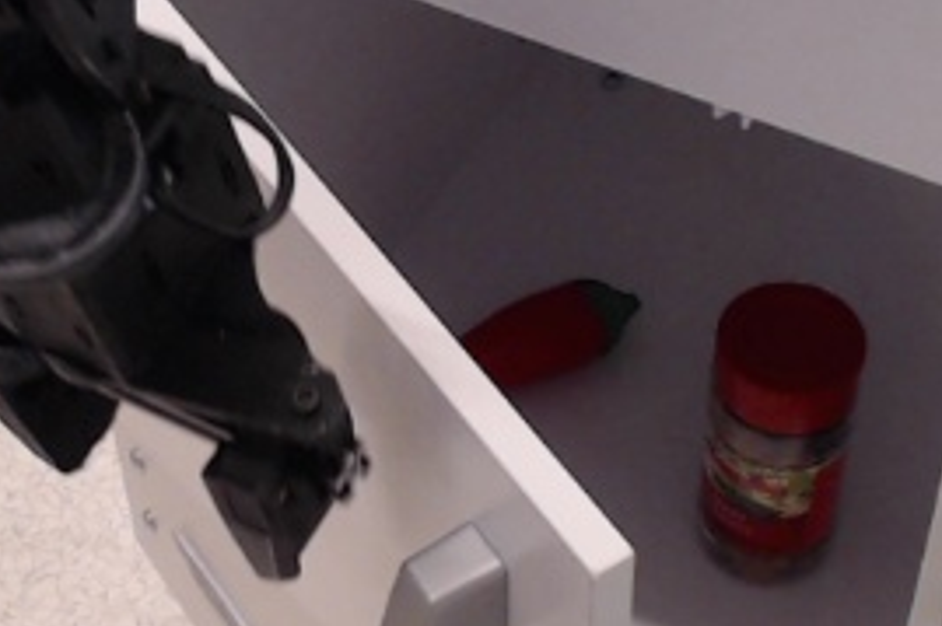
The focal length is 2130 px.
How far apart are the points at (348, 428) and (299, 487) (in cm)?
1.7
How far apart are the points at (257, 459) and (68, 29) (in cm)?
10.6
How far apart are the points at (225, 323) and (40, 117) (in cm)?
7.5
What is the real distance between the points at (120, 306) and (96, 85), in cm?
5.7
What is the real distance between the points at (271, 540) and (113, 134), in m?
0.092
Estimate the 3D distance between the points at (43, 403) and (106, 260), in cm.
8.4
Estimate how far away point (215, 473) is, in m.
0.397
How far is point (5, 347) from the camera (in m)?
0.422
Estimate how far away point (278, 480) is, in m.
0.396
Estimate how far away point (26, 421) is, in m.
0.438
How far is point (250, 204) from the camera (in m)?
0.404
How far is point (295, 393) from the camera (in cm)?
38.3
